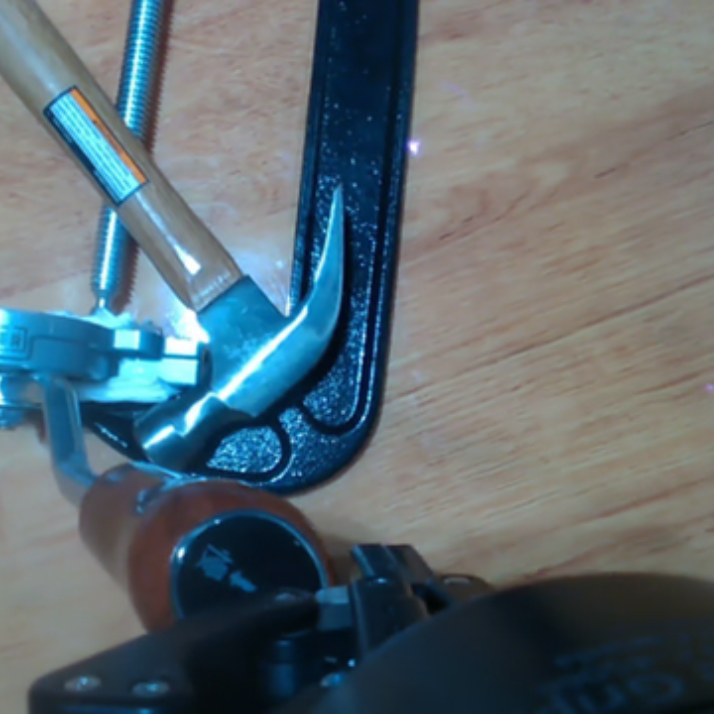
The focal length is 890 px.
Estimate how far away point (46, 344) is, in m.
0.35
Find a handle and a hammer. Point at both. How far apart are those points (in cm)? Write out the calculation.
Handle: at (24, 46), depth ≈ 39.4 cm
Hammer: at (266, 346), depth ≈ 37.1 cm
Offset in the image plane ≈ 16.8 cm
Depth offset = 39.4 - 37.1 = 2.3 cm
Distance = √(offset in the image plane² + depth offset²) = √(16.8² + 2.3²) = 17.0 cm
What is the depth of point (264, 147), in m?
0.42
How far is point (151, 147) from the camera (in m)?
0.43
